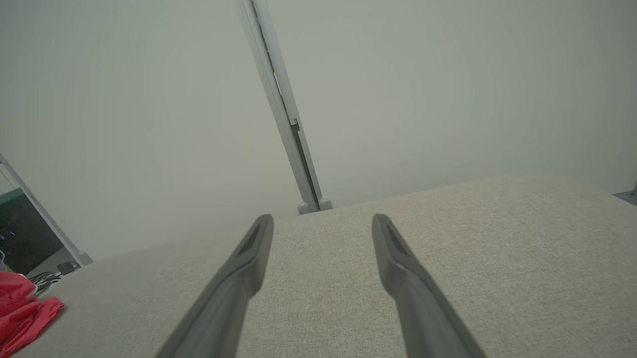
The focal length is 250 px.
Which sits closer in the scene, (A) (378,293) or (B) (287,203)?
(A) (378,293)

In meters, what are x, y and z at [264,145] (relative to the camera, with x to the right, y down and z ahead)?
(-0.162, -0.162, 0.740)

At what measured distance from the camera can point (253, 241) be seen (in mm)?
90

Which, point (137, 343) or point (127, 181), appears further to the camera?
point (127, 181)

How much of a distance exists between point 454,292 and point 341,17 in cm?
62.6

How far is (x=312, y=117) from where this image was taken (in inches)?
27.14

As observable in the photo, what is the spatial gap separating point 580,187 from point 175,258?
2.199 ft

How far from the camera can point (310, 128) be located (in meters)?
0.705

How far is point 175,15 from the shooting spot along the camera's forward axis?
1.948 ft

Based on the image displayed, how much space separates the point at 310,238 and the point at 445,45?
0.575 m

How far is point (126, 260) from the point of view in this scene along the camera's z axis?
526 mm

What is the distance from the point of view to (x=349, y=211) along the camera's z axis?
44.9 cm

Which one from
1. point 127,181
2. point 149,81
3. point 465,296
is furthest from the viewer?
point 127,181

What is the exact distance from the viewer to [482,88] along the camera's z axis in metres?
0.621

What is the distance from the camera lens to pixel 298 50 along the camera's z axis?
2.012 ft

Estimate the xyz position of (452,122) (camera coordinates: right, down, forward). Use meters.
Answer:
(0.368, -0.210, 0.666)

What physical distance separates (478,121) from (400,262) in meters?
0.747

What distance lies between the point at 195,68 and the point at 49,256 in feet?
7.354

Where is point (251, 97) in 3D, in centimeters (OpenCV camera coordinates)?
(-18.6, -28.2, 67.6)

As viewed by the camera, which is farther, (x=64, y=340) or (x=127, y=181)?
(x=127, y=181)

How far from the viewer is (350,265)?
306 mm

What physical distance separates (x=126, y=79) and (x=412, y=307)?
90.3cm

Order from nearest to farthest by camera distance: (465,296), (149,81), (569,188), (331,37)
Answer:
1. (465,296)
2. (569,188)
3. (331,37)
4. (149,81)
